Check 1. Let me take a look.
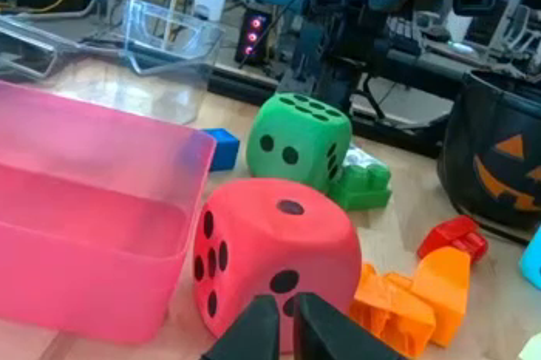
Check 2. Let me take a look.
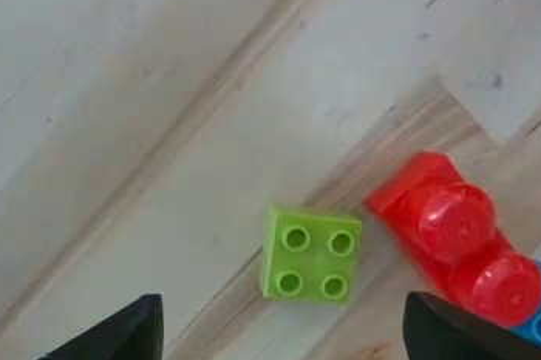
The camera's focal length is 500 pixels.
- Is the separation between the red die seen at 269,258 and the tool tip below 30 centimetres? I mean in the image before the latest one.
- yes
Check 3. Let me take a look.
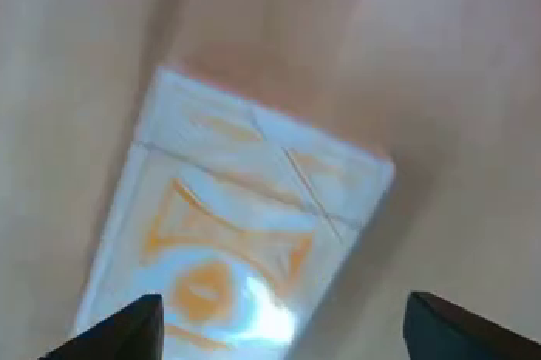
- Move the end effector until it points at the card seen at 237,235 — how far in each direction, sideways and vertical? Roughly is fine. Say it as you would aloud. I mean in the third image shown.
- left by one centimetre / up by zero centimetres
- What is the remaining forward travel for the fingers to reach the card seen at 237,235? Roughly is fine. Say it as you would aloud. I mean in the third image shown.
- four centimetres
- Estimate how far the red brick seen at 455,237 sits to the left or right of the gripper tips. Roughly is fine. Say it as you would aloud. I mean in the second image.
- right by six centimetres
